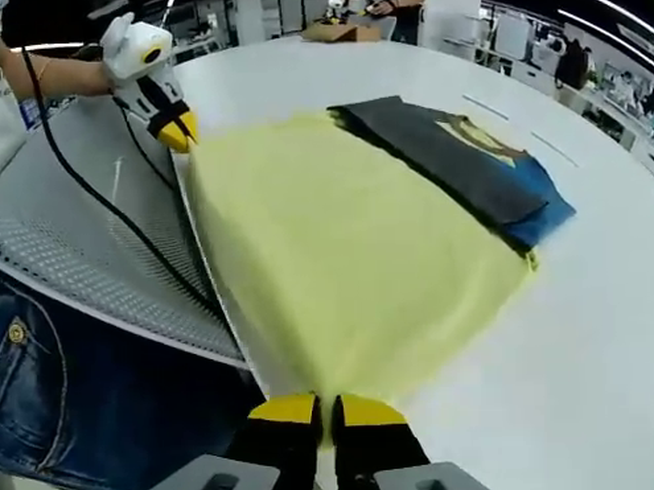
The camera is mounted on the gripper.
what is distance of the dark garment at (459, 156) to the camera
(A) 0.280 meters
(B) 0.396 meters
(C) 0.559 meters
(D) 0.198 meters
(A) 0.280 meters
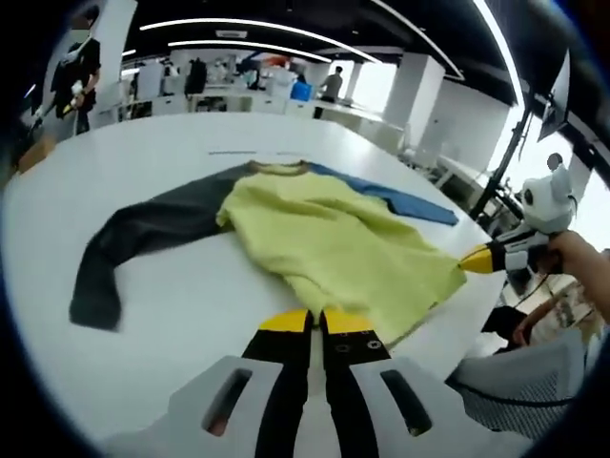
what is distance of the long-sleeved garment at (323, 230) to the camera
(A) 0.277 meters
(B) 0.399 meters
(A) 0.277 meters
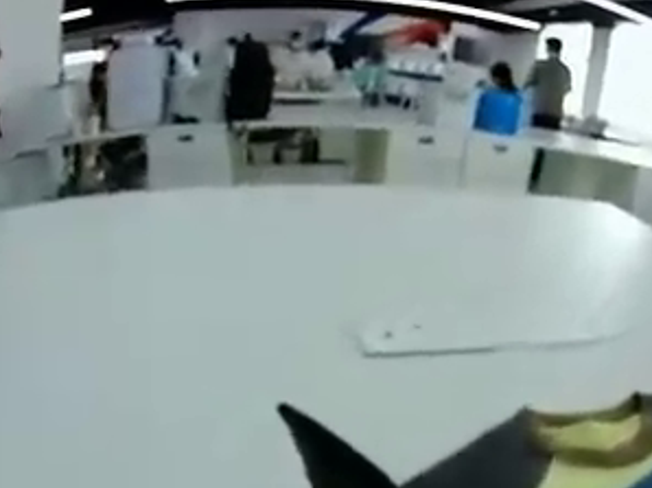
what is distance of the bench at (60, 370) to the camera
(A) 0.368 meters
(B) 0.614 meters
(A) 0.368 meters
